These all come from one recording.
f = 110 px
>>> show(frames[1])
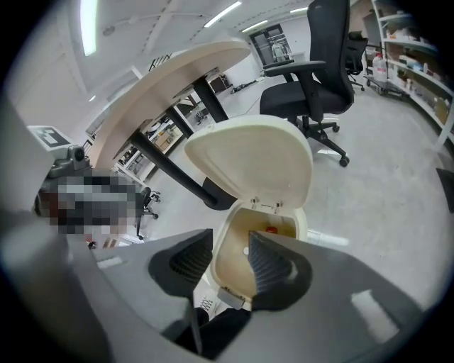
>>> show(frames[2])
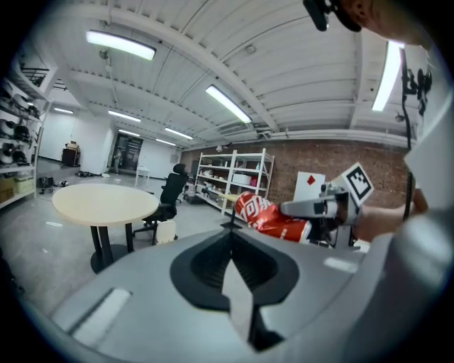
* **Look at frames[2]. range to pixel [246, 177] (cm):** 277.7
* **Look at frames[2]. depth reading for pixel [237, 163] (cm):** 302.2
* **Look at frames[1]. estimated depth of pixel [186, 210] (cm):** 99.8
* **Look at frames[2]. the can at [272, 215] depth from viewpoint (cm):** 16.7
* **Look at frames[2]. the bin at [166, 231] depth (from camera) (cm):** 80.5
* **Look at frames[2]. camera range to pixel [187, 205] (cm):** 315.5
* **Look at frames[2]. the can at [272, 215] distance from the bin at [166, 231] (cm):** 98.0
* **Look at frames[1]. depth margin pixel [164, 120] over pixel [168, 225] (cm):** 123.0
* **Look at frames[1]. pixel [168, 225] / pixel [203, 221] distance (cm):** 47.8
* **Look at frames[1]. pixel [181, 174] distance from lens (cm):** 56.9
